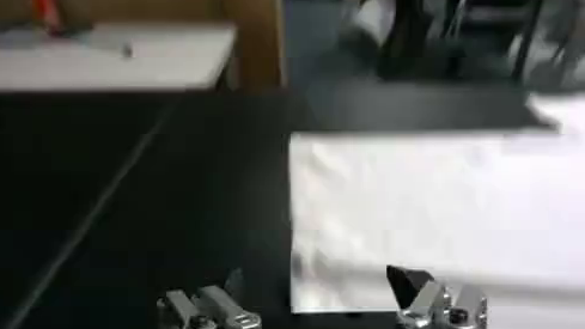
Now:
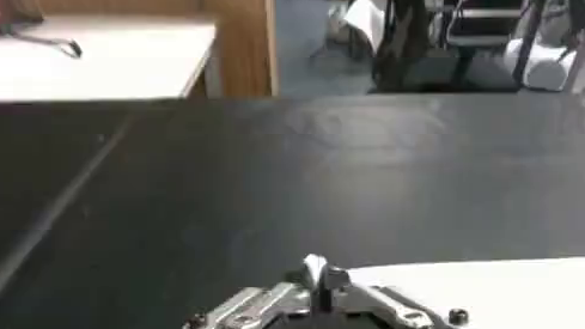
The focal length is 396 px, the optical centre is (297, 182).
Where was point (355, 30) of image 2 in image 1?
[364, 30]
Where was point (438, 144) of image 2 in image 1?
[390, 118]
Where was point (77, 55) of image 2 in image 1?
[123, 57]
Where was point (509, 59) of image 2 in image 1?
[511, 56]
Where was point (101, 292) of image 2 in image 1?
[171, 194]
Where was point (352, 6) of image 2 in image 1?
[362, 8]
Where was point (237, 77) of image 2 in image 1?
[252, 74]
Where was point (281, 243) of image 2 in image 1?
[276, 173]
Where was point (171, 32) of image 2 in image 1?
[198, 37]
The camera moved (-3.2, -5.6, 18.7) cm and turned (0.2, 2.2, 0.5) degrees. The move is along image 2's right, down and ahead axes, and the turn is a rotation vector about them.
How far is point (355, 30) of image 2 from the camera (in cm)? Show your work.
Same point in image 1: (364, 30)
Lens distortion: small
With the camera's turn undone = (364, 30) rotated by (-0.2, -2.2, -0.5) degrees = (347, 32)
Disparity in x = 347 - 355 = -8 px, too small to triangulate
Estimated depth ~ 352.2 cm
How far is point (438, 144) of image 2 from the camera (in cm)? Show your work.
Same point in image 1: (390, 118)
Lens distortion: small
With the camera's turn undone = (390, 118) rotated by (-0.2, -2.2, -0.5) degrees = (373, 119)
Disparity in x = 373 - 438 = -65 px
Pixels from centre = 373 - 297 = 76 px
Depth = (focal length * move right - pixels from centre * move ahead) / disparity = (396 * (-3.2) - 76 * 18.7) / (-65) = (-1267.2 - 1421.2) / (-65) = -2688.4 / (-65) = 41.4 cm
